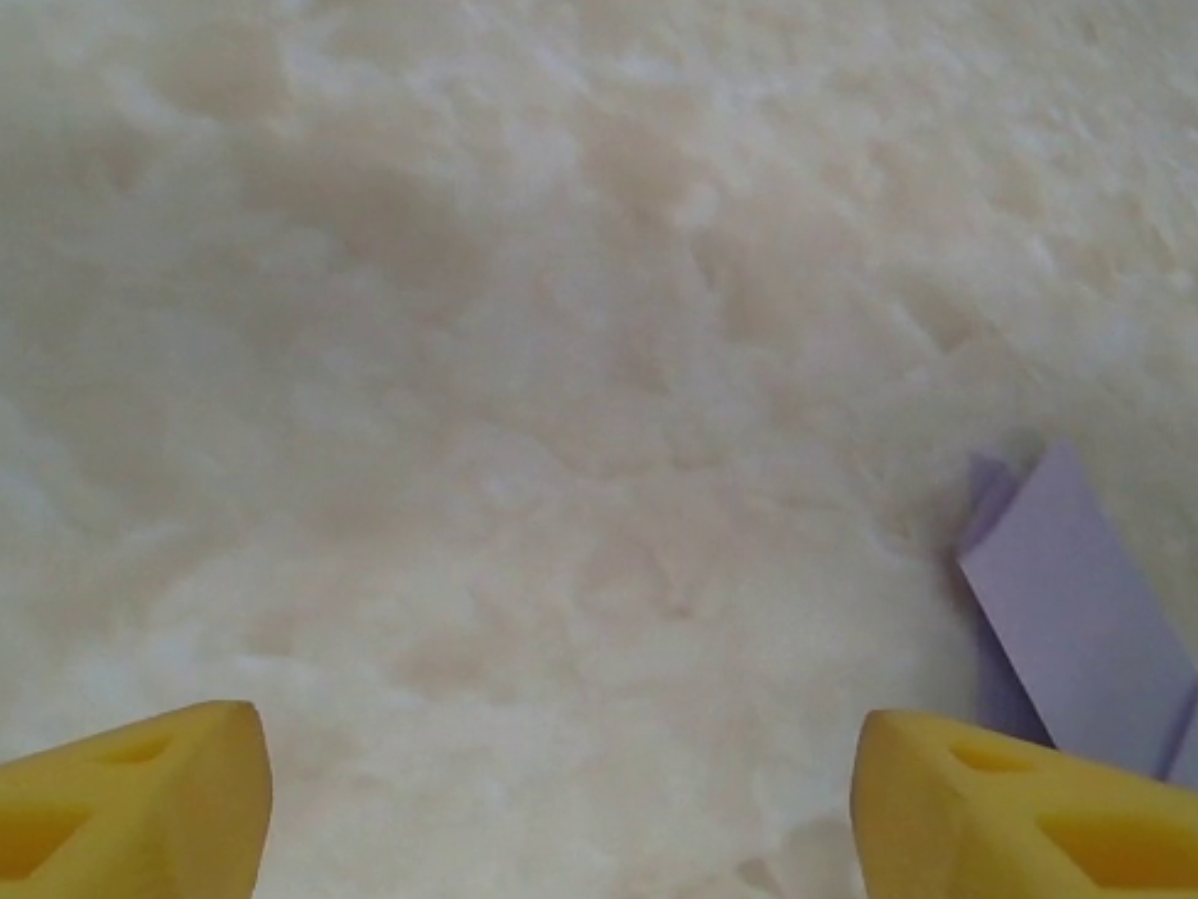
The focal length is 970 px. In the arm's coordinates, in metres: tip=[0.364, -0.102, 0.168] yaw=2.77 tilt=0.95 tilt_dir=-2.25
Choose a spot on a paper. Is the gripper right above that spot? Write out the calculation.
Paper: pixel (1091, 676)
Spot straight below the gripper: (310, 806)
Gap right in the picture ≈ 0.250 m
Gap up in the picture ≈ 0.043 m
Picture right, in the arm's axes = (cos(yaw), sin(yaw)) = (cos(2.77), sin(2.77)) = (-0.932, 0.363)
Picture up, in the arm's axes = (-sin(yaw), cos(yaw)) = (-0.363, -0.932)
Move = gap right * picture right + gap up * picture up = 0.250 * (-0.932, 0.363) + 0.043 * (-0.363, -0.932) = (-0.249, 0.051) m
New position = tip + move = (0.364, -0.102) + (-0.249, 0.051) = (0.115, -0.051) m
Length of the move = sqrt((-0.249)^2 + 0.051^2) = 0.254 m
Lined up (within 0.02 m)? 0.254 >= 0.02, so no
